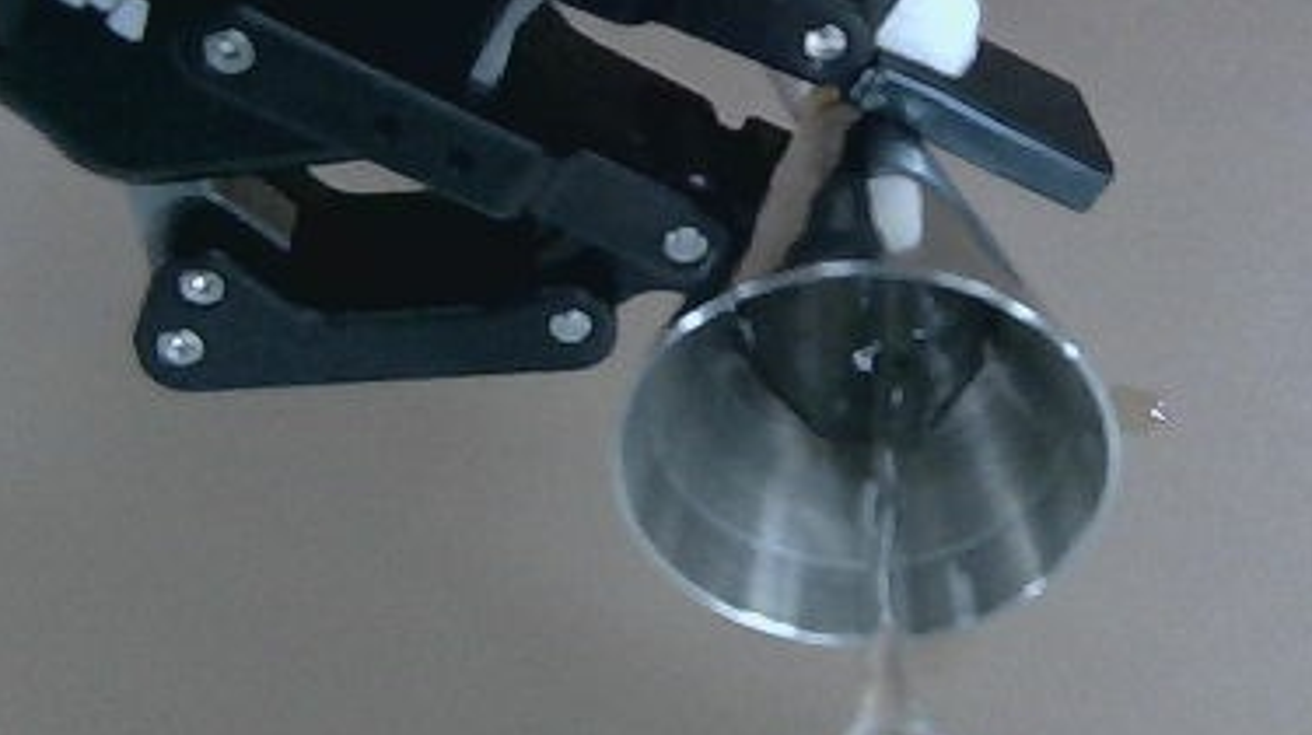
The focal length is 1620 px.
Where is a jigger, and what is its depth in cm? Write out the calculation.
Pixel: (862, 442)
Edge pixels: (711, 302), (1073, 541)
Span in the image = √((1073 - 711)² + (541 - 302)²) = 434 px
True span ≈ 4.5 cm
Distance from the camera = focal length · true span / span in the image = 1620 · 4.5 / 434 = 16.8 cm
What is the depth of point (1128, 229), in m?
0.366
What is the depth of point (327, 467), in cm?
41.7
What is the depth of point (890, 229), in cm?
15.4
